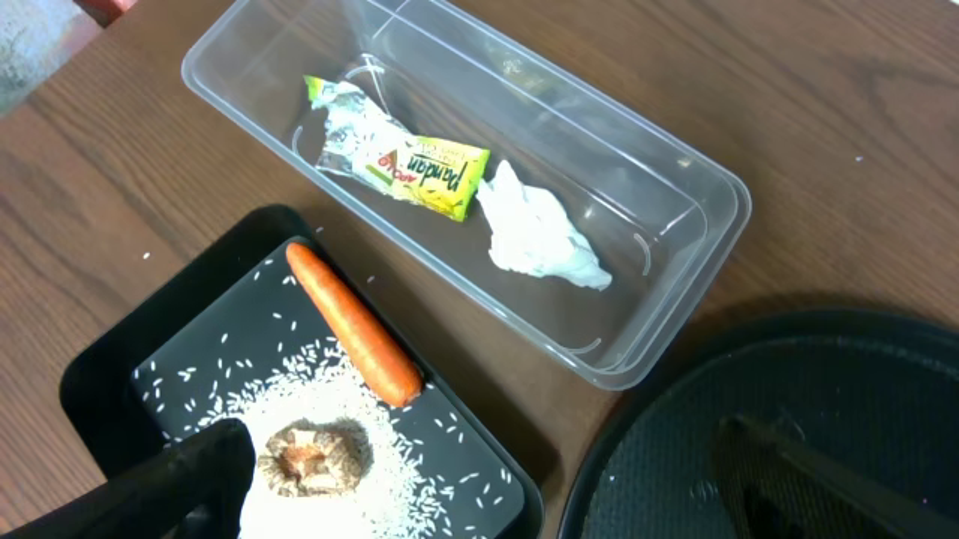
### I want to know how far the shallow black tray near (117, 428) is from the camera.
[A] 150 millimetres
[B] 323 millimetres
[B]

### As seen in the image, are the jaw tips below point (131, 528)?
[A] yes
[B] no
[B]

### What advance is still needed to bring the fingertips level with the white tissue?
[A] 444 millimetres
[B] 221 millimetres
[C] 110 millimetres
[B]

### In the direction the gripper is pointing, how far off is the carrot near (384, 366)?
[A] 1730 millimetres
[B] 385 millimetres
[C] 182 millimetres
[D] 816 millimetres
[C]

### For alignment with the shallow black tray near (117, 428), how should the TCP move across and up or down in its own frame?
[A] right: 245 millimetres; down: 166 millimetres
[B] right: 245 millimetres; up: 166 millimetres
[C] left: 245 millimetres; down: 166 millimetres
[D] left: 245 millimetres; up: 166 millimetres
[C]

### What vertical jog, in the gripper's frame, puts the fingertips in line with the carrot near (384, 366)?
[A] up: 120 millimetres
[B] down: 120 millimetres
[B]

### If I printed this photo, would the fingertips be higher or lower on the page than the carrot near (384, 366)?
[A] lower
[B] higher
[A]

